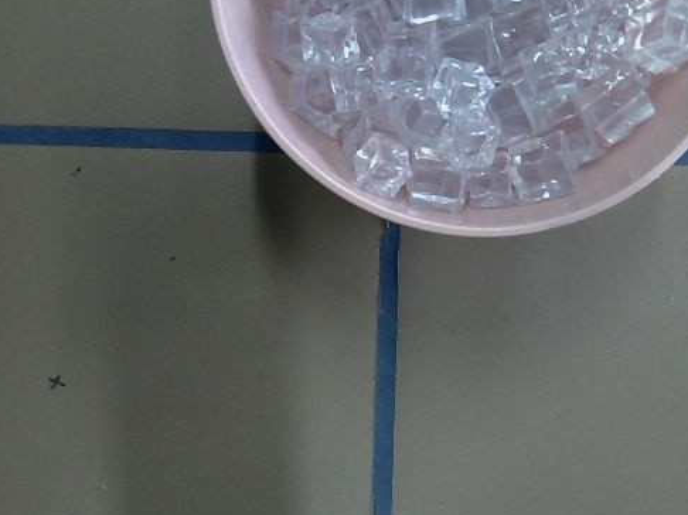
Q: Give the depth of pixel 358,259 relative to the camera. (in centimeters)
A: 33.6 cm from the camera.
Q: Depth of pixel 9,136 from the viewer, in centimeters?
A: 34.5 cm, roughly.
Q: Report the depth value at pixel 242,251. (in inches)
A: 13.3 in, roughly.
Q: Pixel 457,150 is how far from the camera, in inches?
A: 10.8 in or so.
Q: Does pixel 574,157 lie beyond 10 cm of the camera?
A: yep
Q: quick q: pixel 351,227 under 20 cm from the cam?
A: nope
